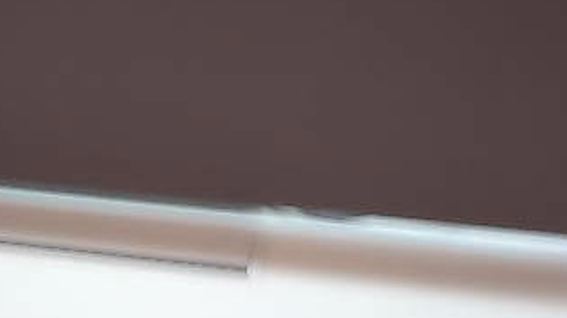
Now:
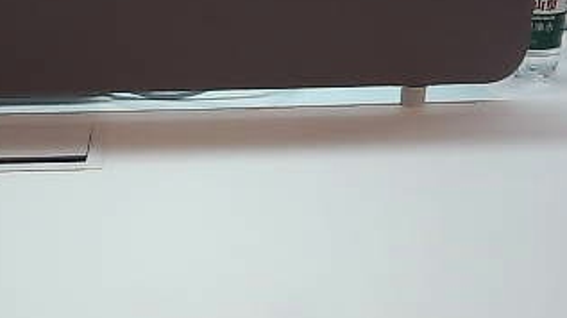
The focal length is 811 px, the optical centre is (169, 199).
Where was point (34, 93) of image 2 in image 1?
[202, 199]
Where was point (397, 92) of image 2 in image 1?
out of view
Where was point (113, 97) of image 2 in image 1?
[279, 211]
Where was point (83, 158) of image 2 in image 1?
[243, 268]
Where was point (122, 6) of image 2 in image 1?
[299, 127]
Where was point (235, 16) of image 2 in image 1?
[410, 150]
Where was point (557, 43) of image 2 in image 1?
out of view
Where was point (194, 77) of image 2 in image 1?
[360, 204]
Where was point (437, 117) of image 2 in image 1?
out of view
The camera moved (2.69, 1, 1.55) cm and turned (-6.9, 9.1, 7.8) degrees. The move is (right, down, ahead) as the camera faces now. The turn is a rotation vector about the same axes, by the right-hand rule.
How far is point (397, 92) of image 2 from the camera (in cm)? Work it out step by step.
Same point in image 1: out of view, so can't triangulate
Depth by eye ≈ 82.3 cm
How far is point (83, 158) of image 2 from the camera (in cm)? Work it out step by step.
Same point in image 1: (243, 268)
Lens distortion: small
Without the rotation = (243, 268) rotated by (6.9, -9.1, -7.8) degrees = (116, 168)
Shift in x = 116 - 83 = 33 px
Pixels from centre = 116 - 169 = -53 px
Depth = (focal length · move right - pixels from centre · move ahead) / shift = (811 · 2.69 - (-53) · 1.55) / 33 = (2181.59 - (-82.15)) / 33 = 2263.74 / 33 = 68.6 cm
